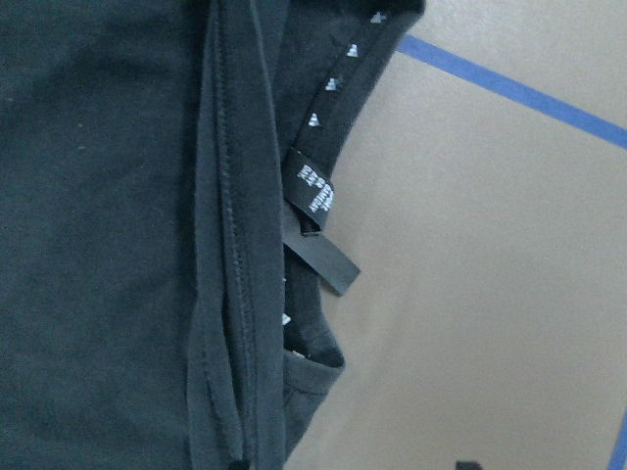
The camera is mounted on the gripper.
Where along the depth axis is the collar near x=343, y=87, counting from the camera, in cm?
21.7 centimetres
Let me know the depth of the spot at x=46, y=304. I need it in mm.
200 millimetres
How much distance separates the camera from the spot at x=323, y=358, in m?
0.218 metres
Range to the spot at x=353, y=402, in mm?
228 millimetres
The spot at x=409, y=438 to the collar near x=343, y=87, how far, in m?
0.179 metres
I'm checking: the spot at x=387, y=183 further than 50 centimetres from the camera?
no
